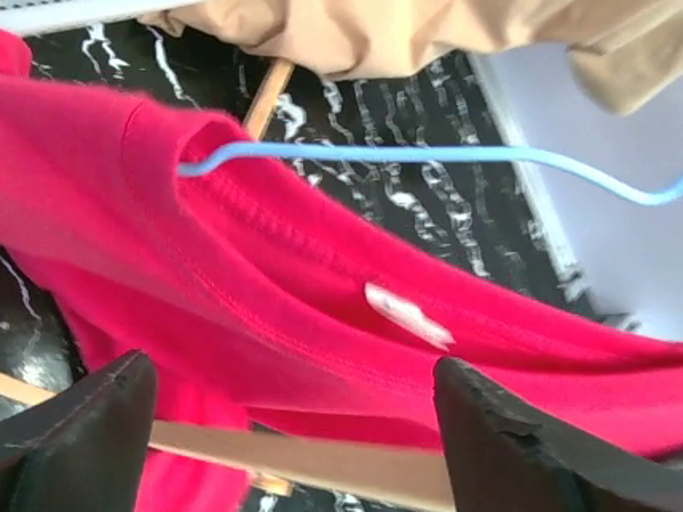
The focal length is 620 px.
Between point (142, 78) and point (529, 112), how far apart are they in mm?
446

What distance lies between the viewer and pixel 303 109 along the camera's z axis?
0.55 meters

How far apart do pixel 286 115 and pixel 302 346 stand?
35.7 cm

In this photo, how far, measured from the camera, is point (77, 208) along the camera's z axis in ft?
0.62

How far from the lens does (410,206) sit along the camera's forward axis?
611 mm

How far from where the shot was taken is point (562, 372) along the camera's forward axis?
0.787ft

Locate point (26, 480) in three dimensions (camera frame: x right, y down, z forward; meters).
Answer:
(-0.039, 0.028, 0.073)

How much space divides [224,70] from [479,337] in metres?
0.36

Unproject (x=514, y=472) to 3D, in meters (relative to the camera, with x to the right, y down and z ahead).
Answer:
(0.028, 0.035, 0.099)

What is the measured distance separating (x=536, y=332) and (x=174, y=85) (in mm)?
358

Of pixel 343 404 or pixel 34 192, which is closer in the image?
pixel 34 192

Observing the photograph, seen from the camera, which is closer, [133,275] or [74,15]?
[133,275]

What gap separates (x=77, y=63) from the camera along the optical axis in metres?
0.44

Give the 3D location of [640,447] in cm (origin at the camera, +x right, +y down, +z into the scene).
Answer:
(12.1, 7.8, 25.4)

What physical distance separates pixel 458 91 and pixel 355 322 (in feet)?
1.66

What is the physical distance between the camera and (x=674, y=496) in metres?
0.07

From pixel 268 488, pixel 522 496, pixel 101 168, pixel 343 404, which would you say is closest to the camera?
pixel 522 496

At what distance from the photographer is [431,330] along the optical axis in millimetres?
230

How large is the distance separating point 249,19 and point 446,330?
31.9cm

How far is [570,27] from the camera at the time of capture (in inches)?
18.06

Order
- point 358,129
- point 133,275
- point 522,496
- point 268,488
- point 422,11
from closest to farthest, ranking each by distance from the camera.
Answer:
point 522,496 < point 133,275 < point 268,488 < point 422,11 < point 358,129

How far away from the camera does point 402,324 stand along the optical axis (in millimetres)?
229

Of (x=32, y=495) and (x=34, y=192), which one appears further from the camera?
(x=34, y=192)
